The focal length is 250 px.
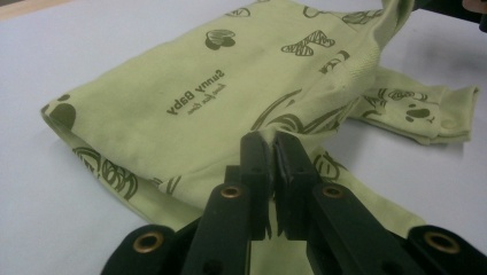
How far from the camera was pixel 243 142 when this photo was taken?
100mm

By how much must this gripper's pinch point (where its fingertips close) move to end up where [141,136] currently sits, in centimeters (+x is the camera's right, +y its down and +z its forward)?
(-6.6, -0.8, 2.5)

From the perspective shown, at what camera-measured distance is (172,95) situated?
0.163m

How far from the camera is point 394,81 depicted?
0.806ft

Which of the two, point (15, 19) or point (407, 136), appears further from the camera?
point (15, 19)

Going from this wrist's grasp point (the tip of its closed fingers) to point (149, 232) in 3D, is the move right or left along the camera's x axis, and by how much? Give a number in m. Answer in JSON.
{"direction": "left", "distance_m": 0.033}

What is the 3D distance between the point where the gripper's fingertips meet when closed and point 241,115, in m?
0.052

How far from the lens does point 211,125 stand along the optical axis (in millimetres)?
151

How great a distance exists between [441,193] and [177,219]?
16.8 cm

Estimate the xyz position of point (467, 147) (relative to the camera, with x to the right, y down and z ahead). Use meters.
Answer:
(0.175, 0.008, 0.193)

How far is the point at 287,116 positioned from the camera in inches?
4.77

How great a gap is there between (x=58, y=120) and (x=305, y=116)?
0.131 m

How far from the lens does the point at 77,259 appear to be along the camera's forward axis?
0.403 feet

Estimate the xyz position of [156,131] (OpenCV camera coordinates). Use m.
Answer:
(-0.050, -0.003, 0.142)

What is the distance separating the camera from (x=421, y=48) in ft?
0.978

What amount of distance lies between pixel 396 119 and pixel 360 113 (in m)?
0.028

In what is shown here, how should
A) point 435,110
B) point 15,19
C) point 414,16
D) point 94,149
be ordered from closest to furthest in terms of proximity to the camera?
point 94,149 < point 435,110 < point 15,19 < point 414,16

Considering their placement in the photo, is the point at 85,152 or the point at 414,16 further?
the point at 414,16

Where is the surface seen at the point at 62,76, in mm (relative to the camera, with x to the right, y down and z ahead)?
(-159, -53, 216)

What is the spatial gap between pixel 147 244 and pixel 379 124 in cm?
19.5

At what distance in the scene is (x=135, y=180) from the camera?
0.452 ft

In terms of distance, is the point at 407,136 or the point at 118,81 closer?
the point at 118,81

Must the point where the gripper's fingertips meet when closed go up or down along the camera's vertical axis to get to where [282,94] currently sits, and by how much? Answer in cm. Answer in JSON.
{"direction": "up", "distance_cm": 3.8}

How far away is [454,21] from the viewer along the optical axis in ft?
1.173

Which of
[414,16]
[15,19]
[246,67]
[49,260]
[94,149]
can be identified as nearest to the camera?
[49,260]

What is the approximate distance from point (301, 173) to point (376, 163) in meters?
0.126

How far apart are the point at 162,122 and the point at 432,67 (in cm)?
29.4
